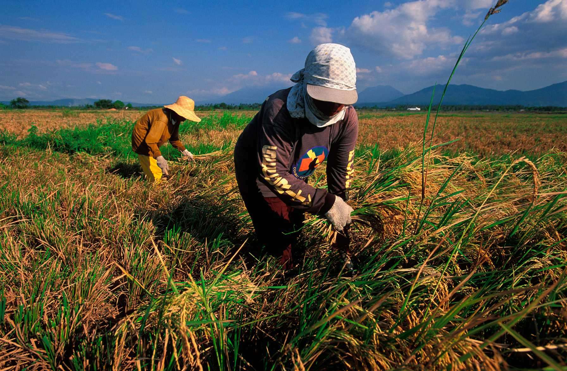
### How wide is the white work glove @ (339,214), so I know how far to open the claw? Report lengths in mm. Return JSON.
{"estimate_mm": 115}

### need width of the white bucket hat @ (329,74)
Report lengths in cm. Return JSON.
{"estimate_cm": 23.3}

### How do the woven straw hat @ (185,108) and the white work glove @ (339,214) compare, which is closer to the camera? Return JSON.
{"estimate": "white work glove"}

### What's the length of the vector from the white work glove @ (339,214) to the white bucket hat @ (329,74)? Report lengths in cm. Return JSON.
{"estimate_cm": 60.8}

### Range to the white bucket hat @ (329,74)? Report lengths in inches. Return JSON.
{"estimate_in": 51.8}

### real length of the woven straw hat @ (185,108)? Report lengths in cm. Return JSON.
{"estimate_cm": 29.9}

